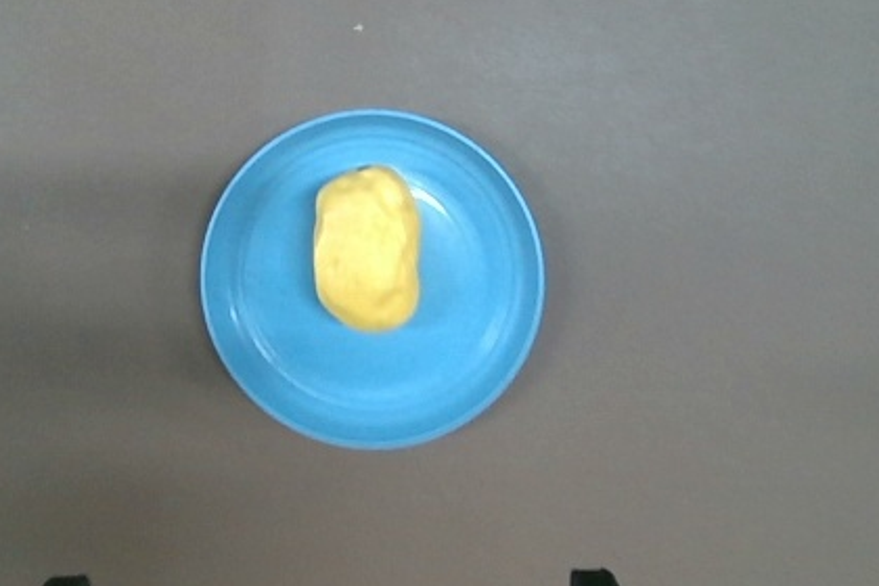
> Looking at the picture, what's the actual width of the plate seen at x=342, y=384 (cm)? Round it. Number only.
20
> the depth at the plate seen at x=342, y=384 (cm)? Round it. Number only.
49
